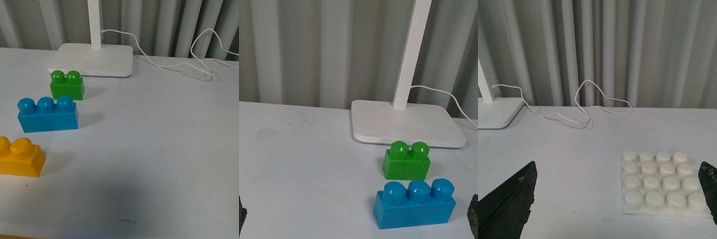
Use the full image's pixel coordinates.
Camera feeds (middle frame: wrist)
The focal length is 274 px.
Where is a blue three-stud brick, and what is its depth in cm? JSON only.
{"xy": [414, 203], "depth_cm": 33.0}
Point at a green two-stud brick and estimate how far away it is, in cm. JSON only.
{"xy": [407, 160], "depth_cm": 40.5}
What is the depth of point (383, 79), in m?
0.654
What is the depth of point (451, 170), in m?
0.457
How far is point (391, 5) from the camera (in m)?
0.567
